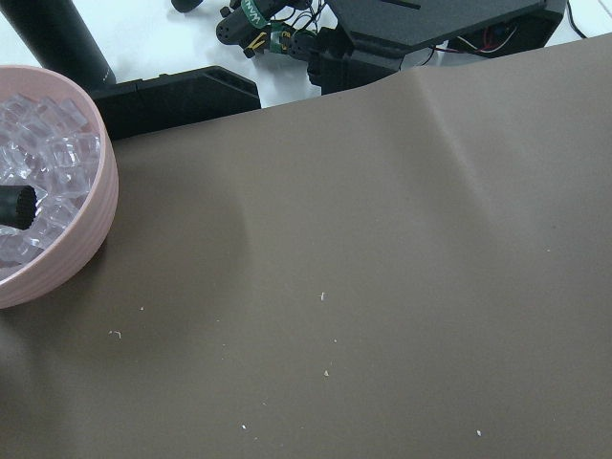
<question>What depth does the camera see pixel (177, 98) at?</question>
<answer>42.0 centimetres</answer>
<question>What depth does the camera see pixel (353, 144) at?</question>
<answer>42.3 centimetres</answer>
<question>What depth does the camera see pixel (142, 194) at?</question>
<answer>40.8 centimetres</answer>
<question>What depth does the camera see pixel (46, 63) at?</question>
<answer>52.6 centimetres</answer>
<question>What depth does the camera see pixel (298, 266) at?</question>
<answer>37.2 centimetres</answer>
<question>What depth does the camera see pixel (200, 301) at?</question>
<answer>36.2 centimetres</answer>
